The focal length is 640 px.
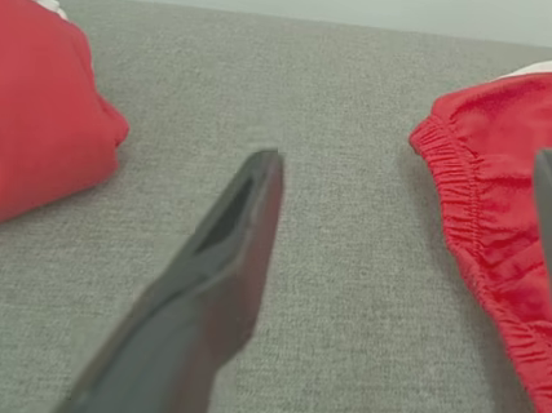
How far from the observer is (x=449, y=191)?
0.759 feet

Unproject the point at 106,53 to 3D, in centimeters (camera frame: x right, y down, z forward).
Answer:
(-8.9, -8.2, 35.3)

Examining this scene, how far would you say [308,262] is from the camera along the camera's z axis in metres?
0.236

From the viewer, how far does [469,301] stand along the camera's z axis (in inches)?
8.78

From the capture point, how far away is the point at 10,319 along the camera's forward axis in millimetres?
222

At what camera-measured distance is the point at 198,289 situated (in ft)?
0.275

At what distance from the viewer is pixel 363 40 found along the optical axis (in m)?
0.390

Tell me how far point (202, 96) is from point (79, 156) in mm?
91

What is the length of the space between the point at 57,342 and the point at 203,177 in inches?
3.28

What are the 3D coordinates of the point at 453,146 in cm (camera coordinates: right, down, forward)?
(7.0, -2.3, 24.4)

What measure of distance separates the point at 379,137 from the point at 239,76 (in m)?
0.086

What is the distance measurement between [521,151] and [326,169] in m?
0.084

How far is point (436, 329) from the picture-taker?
21.6 centimetres

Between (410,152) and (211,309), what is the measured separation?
0.216m

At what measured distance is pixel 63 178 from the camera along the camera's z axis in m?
0.244

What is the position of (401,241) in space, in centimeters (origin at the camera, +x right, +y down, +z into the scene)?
(4.8, 1.4, 24.3)

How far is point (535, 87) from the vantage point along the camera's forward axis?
30.2cm
